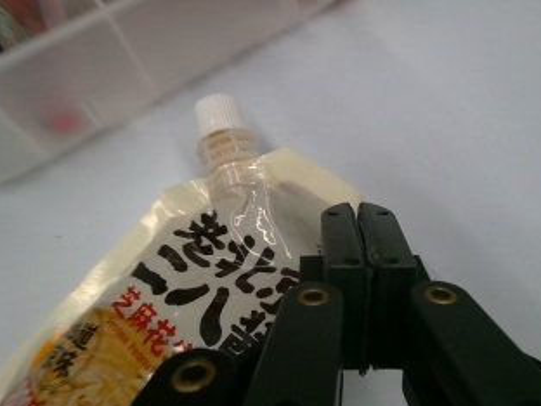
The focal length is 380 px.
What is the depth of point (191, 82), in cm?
17.8
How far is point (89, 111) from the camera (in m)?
0.15
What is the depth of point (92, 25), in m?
0.12
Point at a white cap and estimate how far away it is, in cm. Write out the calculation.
Location: (217, 111)
Endpoints: (213, 93), (222, 129)
Apparent size = sqrt((222 - 213)**2 + (129 - 93)**2) = 37 px
True size ~ 1.3 cm
Depth = focal length * true size / apparent size = 380 * 1.3 / 37 = 13.4 cm
